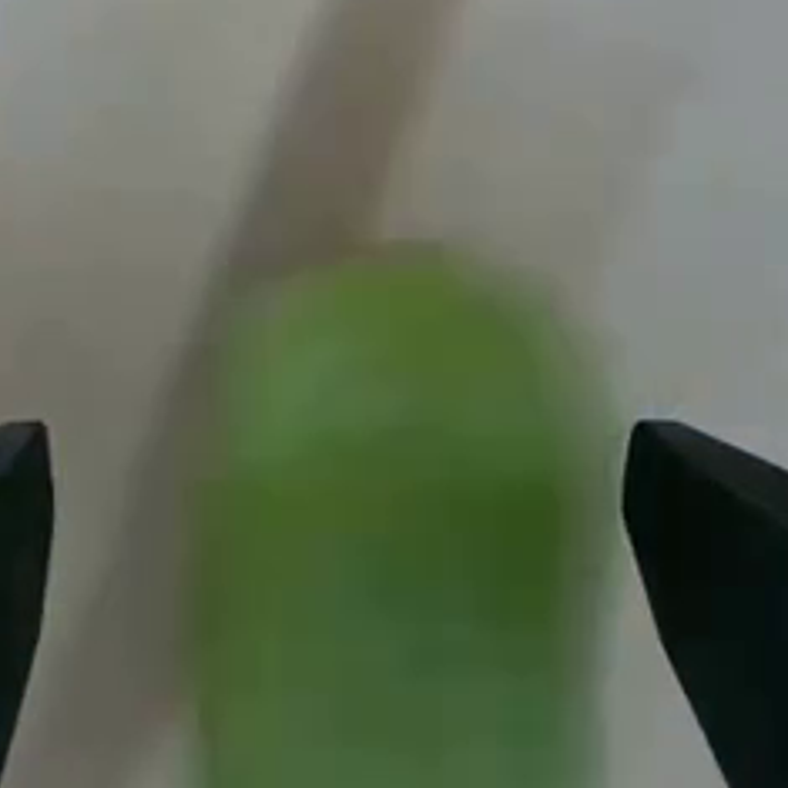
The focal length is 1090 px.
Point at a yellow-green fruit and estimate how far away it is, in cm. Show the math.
Pixel: (397, 544)
Edges: (199, 566), (591, 566)
Span in the image = 591 - 199 = 392 px
True span ≈ 5.2 cm
Distance = focal length * true span / span in the image = 1090 * 5.2 / 392 = 14.5 cm
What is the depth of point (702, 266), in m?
0.135
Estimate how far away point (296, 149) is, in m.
0.129
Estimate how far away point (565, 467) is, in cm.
14.0
